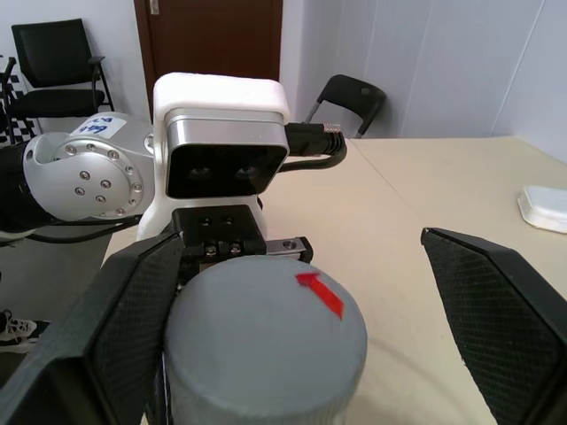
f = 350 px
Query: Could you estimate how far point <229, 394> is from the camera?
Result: Depth: 6.6 cm.
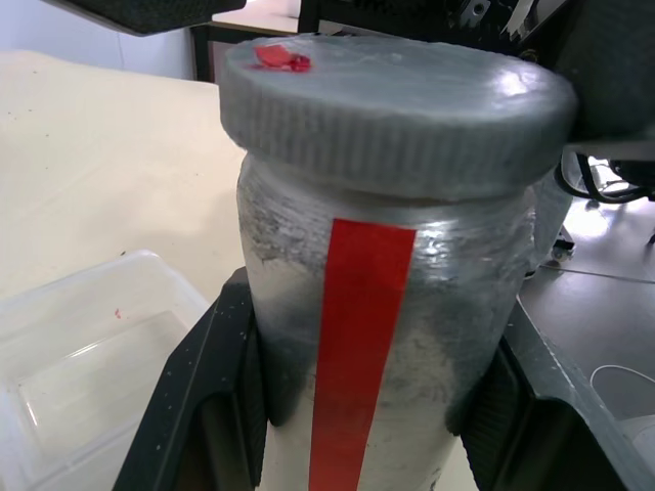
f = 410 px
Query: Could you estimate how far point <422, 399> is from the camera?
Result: Depth: 6.3 cm.
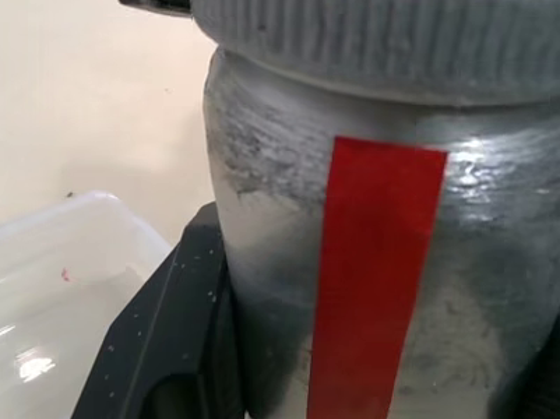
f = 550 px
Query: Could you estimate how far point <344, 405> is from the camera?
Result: Depth: 6.6 cm.
